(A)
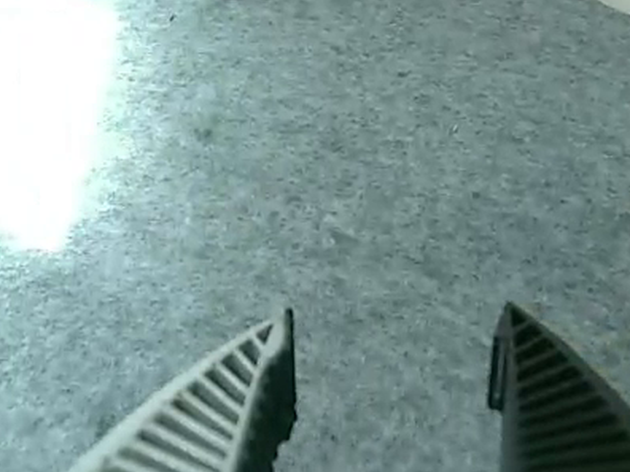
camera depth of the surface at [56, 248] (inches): 10.7
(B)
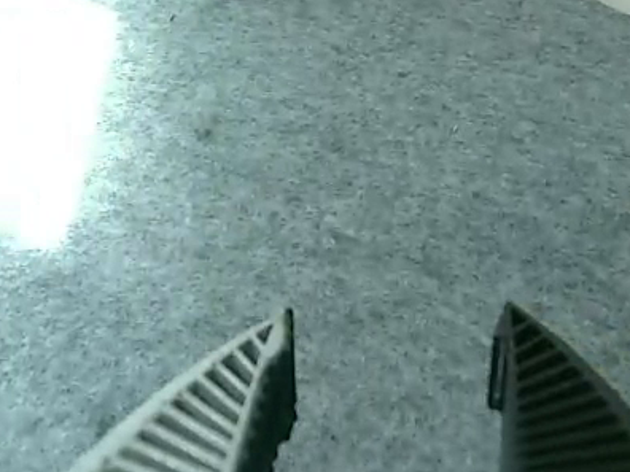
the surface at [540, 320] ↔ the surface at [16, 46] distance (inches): 10.8
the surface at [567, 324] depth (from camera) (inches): 9.9
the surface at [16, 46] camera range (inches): 14.0
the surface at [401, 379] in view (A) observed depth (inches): 9.3
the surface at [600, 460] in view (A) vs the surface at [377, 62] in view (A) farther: surface at [377, 62] in view (A)
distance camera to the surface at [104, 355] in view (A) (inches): 9.5
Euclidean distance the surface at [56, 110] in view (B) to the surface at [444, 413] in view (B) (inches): 8.4
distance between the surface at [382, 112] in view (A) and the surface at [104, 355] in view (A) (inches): 6.5
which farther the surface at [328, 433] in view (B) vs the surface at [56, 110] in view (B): surface at [56, 110] in view (B)
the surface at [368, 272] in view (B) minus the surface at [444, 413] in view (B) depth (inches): 1.5
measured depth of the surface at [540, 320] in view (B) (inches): 10.0
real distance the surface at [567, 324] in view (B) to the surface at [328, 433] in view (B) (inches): 3.8
